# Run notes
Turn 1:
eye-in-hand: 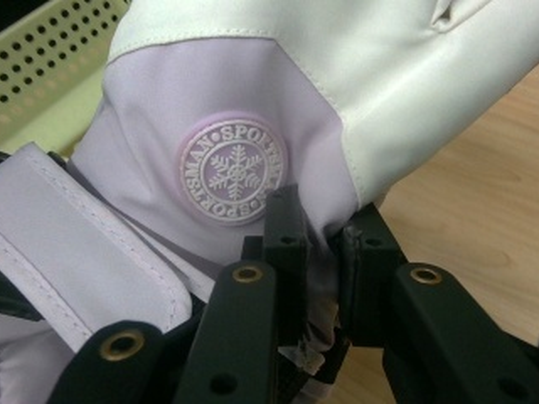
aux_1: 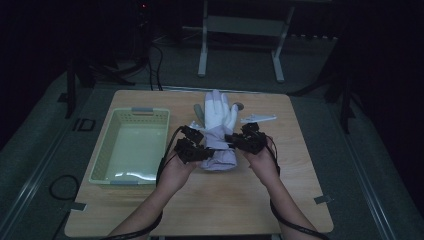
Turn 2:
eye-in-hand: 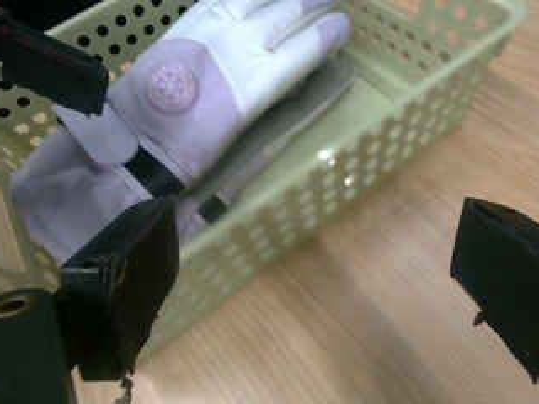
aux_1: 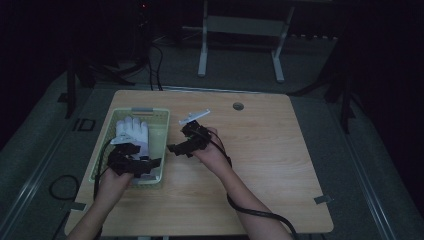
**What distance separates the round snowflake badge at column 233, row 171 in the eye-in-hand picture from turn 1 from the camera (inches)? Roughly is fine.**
3 in

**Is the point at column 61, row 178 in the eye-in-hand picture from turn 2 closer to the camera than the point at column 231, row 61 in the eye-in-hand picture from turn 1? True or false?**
False

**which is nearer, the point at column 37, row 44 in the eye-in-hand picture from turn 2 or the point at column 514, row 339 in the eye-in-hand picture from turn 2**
The point at column 514, row 339 in the eye-in-hand picture from turn 2

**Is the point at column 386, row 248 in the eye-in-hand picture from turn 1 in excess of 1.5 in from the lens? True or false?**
True

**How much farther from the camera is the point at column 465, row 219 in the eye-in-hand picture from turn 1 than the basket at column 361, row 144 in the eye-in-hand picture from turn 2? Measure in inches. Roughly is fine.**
3 in

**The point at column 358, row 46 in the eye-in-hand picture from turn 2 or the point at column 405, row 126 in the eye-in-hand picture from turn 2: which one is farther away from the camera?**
The point at column 358, row 46 in the eye-in-hand picture from turn 2

